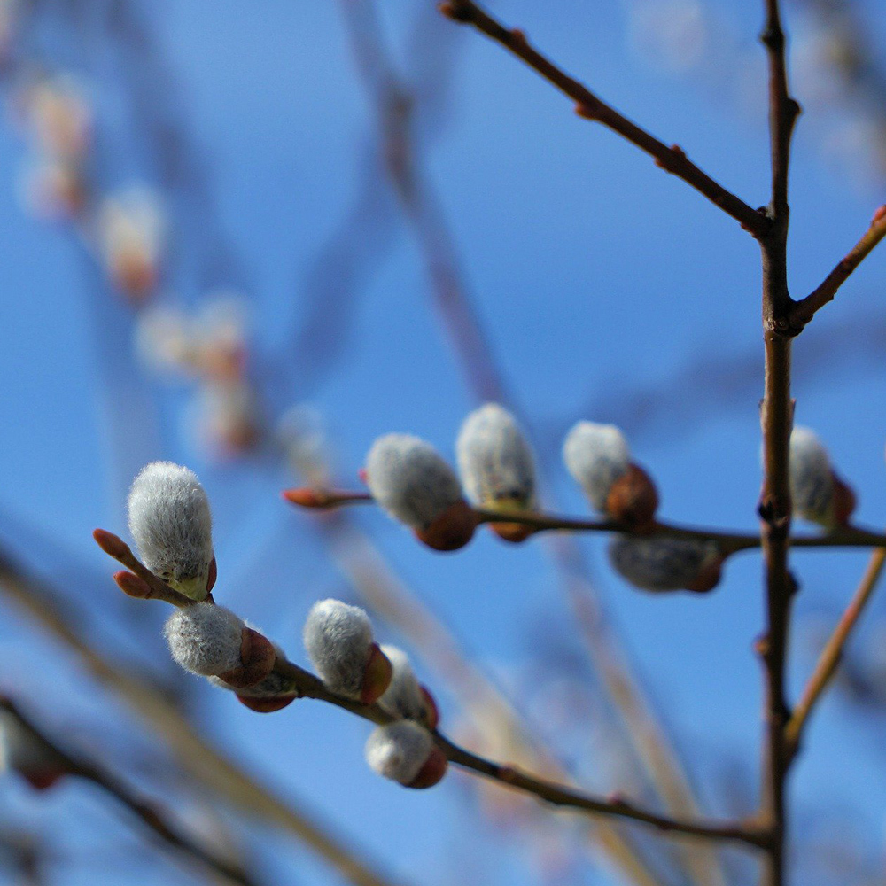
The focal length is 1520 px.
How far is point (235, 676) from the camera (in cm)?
15.4
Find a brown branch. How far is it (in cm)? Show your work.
Location: (517, 778)
Endpoints: (273, 668), (762, 845)
Size in pixels = √((762 - 273)² + (845 - 668)²) = 520 px
Actual size ≈ 5.8 cm
Depth = focal length · actual size / size in pixels = 1520 · 5.8 / 520 = 17.0 cm
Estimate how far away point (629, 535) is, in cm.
19.3
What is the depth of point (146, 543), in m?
0.152
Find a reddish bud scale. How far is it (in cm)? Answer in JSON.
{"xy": [633, 499], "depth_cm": 19.1}
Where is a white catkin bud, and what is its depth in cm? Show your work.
Location: (173, 525)
Endpoints: (153, 462), (194, 598)
Size in pixels = √((194 - 153)² + (598 - 462)²) = 142 px
Actual size ≈ 1.4 cm
Depth = focal length · actual size / size in pixels = 1520 · 1.4 / 142 = 15.0 cm
